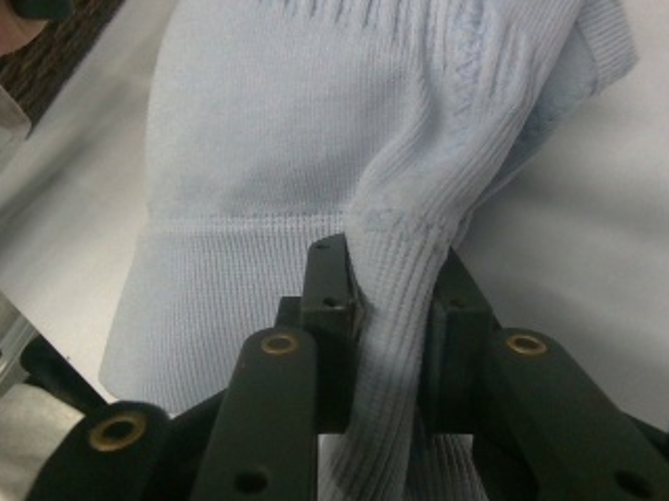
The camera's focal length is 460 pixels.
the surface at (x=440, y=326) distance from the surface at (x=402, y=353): 0.8 cm.
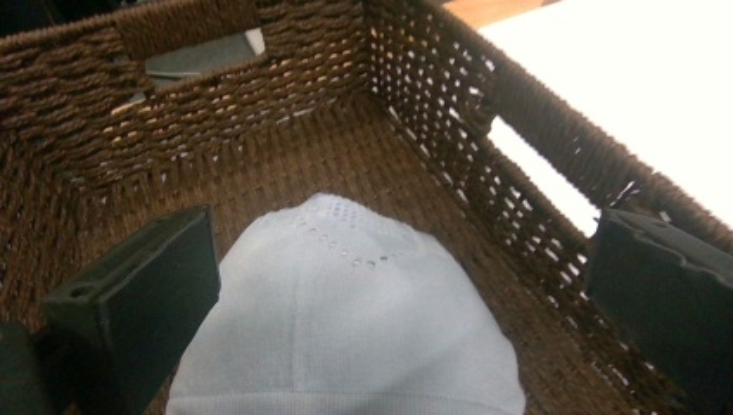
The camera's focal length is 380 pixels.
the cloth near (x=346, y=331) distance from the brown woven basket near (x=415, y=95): 19.1 cm.
